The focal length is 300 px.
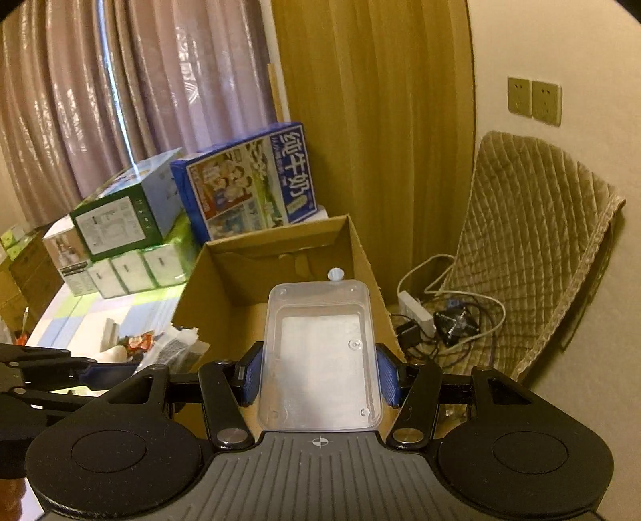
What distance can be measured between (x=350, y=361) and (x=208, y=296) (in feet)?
1.035

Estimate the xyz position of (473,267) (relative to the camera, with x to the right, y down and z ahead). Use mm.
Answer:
(420, -25, 751)

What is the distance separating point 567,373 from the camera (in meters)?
0.507

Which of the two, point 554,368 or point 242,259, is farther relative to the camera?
point 554,368

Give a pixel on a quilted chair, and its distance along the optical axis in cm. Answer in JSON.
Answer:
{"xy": [533, 249], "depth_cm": 51.3}

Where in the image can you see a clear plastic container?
[321, 353]

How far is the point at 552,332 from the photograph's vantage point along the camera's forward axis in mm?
458

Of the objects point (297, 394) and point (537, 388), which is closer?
point (297, 394)

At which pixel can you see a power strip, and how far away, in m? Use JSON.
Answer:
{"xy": [421, 313], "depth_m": 0.744}

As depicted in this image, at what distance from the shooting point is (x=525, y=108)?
0.476m

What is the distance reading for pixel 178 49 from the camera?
100.1 centimetres

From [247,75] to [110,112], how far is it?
745 millimetres

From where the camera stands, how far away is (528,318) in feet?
1.757

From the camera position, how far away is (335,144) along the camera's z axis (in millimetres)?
678

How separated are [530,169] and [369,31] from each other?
475 millimetres

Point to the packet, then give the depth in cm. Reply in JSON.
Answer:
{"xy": [176, 349], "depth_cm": 18.1}

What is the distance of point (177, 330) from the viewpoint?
0.629 ft

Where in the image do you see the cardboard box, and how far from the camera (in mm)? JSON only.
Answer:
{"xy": [216, 289], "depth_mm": 424}

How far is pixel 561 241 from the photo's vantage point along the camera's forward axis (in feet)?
1.395

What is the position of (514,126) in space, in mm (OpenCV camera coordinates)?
(460, -360, 538)

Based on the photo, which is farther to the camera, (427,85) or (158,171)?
(427,85)

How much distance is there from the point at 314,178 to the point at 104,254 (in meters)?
0.524
